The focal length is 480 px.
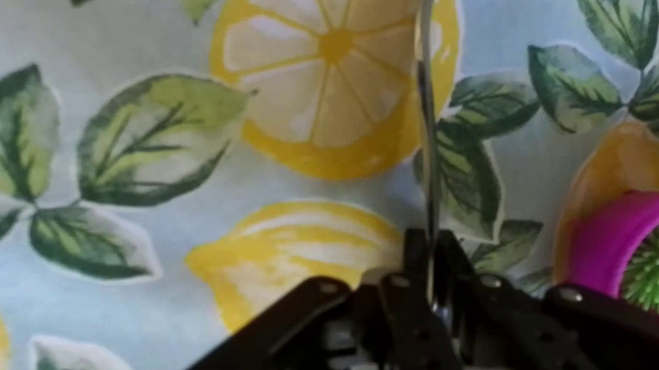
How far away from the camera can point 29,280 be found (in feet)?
0.474

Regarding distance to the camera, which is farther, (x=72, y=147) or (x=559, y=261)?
(x=559, y=261)

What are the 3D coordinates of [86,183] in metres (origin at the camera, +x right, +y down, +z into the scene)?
(-0.070, 0.000, 0.142)

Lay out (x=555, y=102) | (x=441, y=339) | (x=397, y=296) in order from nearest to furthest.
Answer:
(x=441, y=339) < (x=397, y=296) < (x=555, y=102)

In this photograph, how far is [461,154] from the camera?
0.543ft

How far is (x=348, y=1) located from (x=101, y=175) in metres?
0.088

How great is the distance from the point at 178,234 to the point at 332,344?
0.065m

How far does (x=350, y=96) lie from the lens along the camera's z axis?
15.2 cm

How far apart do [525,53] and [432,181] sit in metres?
0.052

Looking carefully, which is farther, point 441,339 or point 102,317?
point 102,317

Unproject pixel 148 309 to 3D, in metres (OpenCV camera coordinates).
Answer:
(-0.058, 0.040, 0.155)

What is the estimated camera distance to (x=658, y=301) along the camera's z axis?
0.164 metres

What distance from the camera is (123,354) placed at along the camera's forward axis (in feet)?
0.515

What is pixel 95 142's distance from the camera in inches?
5.49

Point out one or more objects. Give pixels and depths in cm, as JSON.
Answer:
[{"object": "metal spoon", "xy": [430, 163], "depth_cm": 16.3}, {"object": "pink cup", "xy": [600, 245], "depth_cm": 16.4}, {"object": "lemon-print tablecloth", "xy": [148, 334], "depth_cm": 15.7}]

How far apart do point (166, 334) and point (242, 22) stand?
4.00 inches

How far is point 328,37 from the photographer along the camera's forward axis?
0.479 ft

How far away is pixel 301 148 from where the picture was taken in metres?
0.153
